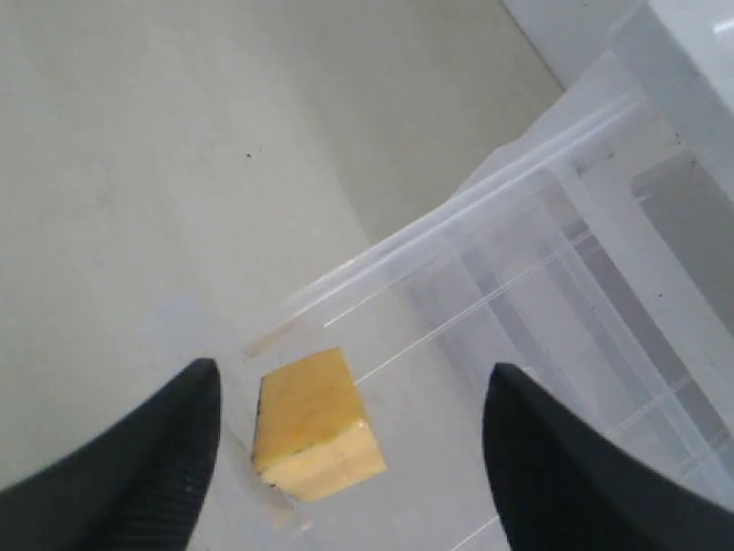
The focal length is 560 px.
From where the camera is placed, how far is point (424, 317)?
369 millimetres

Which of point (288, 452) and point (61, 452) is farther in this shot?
point (61, 452)

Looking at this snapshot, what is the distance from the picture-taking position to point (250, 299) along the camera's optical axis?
1.127 ft

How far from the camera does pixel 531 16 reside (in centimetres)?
51.1

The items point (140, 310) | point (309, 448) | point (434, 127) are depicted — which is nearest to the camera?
point (309, 448)

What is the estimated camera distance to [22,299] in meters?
0.308

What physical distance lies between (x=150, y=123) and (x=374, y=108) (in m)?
0.161

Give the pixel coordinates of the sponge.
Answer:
(311, 420)

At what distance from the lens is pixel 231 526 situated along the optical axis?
29.2 cm

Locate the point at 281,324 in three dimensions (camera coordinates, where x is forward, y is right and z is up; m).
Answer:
(0.342, -0.051, -0.044)

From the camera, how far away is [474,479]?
33.4cm

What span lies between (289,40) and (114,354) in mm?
262

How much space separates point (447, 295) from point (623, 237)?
0.413 ft

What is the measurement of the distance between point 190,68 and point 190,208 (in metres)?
0.110

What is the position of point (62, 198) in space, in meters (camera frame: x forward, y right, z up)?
(0.336, -0.179, 0.031)

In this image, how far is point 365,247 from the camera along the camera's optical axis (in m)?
0.381

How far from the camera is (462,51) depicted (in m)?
0.486

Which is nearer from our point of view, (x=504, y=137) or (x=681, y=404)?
(x=681, y=404)
